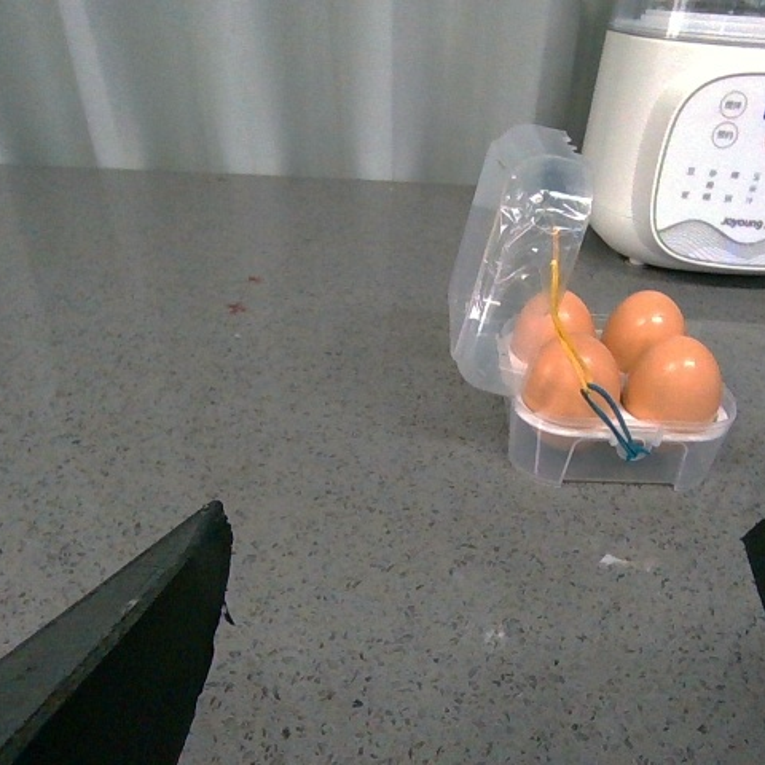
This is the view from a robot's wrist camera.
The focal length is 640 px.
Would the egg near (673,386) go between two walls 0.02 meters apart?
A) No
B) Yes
A
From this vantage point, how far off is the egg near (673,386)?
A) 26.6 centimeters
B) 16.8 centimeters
A
